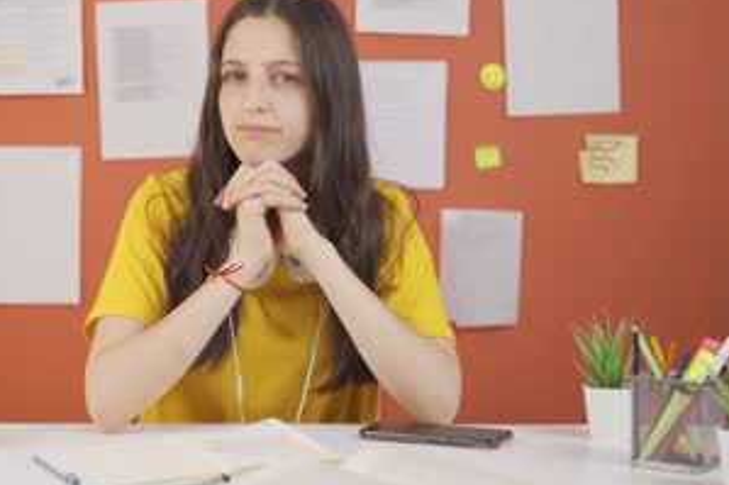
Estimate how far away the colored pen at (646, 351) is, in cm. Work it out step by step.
Opposite edges: (632, 325), (659, 378)
Physical span parallel to the image plane ≈ 7.1 cm
Span in pixels = √((659 - 632)² + (378 - 325)²) = 59 px
Focal length ≈ 1250 px
Distance from the camera = focal length · physical span / span in pixels = 1250 · 7.1 / 59 = 150.4 cm
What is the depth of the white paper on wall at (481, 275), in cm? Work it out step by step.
Opposite edges: (481, 209), (481, 327)
Physical span parallel to the image plane ≈ 26.0 cm
Span in pixels = 327 - 209 = 118 px
Distance from the camera = focal length · physical span / span in pixels = 1250 · 26.0 / 118 = 275.4 cm
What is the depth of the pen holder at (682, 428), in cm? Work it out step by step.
Opposite edges: (676, 378), (676, 469)
Physical span parallel to the image plane ≈ 10.0 cm
Span in pixels = 469 - 378 = 91 px
Distance from the camera = focal length · physical span / span in pixels = 1250 · 10.0 / 91 = 137.4 cm
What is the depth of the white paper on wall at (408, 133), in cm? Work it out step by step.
Opposite edges: (404, 60), (404, 186)
Physical span parallel to the image plane ≈ 27.6 cm
Span in pixels = 186 - 60 = 126 px
Distance from the camera = focal length · physical span / span in pixels = 1250 · 27.6 / 126 = 273.8 cm
